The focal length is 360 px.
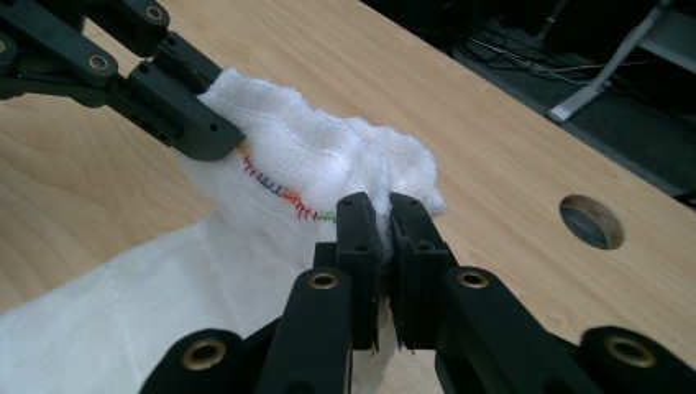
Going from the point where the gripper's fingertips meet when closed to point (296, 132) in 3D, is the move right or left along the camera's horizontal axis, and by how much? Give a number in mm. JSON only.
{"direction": "left", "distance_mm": 25}

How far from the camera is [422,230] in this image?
0.082 metres

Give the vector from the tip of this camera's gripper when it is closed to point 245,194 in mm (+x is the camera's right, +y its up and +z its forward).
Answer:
(-44, 7, 10)

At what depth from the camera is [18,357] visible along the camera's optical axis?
16.2 centimetres

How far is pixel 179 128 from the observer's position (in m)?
0.121

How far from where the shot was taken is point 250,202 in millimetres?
123

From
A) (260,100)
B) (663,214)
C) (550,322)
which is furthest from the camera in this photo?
(663,214)

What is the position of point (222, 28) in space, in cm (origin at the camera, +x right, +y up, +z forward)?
(-12.3, 16.5, 34.8)

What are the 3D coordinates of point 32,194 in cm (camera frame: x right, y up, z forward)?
(-18.9, 0.1, 21.2)

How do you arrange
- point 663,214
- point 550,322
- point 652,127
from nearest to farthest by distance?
point 550,322 < point 663,214 < point 652,127

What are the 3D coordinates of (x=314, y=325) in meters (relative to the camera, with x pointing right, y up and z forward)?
(-0.005, -0.021, 0.057)

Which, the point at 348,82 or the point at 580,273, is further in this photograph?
the point at 348,82

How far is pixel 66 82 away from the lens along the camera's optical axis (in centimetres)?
10.5

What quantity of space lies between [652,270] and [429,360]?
7.32 inches

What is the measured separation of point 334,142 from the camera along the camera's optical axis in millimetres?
111

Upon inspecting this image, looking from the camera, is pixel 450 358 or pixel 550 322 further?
pixel 550 322

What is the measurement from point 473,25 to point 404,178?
2006mm

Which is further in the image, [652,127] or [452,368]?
[652,127]

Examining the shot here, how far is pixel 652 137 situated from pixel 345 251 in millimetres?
1989

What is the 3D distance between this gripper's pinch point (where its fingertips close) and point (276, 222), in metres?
0.034

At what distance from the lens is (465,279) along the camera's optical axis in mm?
70

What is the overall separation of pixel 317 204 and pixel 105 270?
15.3 cm

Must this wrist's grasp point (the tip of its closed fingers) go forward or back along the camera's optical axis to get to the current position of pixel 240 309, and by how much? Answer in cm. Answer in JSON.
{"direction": "forward", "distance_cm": 7.9}

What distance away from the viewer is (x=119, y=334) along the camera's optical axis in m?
0.174

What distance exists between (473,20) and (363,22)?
163.9 cm

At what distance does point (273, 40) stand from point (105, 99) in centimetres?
26.6

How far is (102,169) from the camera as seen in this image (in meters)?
0.230
